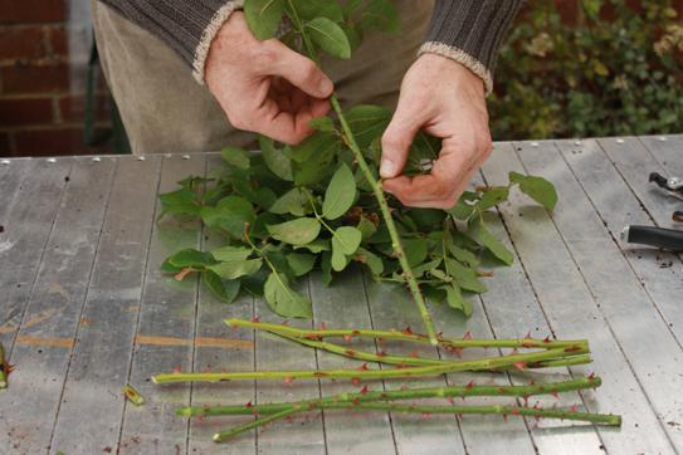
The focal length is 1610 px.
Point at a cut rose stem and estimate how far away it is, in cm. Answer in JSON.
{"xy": [386, 372], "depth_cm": 121.1}
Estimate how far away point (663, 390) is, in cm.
122.1
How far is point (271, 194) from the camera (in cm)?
138.6
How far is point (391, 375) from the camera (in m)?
1.213
